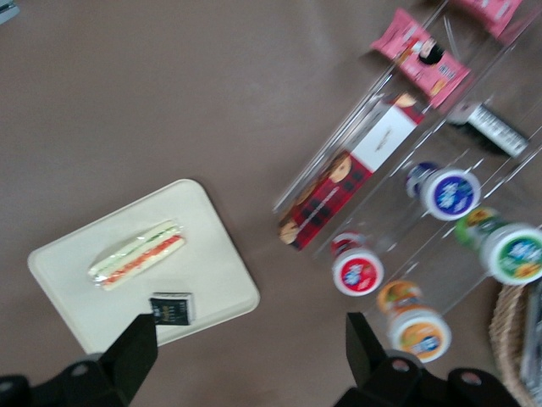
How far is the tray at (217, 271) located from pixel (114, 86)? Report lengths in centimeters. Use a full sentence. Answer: The distance of the tray at (217, 271) from pixel (114, 86) is about 35.2 centimeters.
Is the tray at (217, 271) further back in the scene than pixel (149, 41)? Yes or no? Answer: Yes.
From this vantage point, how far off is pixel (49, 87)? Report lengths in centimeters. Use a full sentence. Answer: The camera sees pixel (49, 87) at a depth of 53.0 centimeters.
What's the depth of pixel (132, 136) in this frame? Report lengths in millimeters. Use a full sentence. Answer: Pixel (132, 136) has a depth from the camera of 538 millimeters.
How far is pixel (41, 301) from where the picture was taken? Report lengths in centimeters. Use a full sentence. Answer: In camera coordinates, pixel (41, 301) has a depth of 63.4 centimeters.
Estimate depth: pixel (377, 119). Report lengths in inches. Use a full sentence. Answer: The range from the camera to pixel (377, 119) is 15.9 inches.
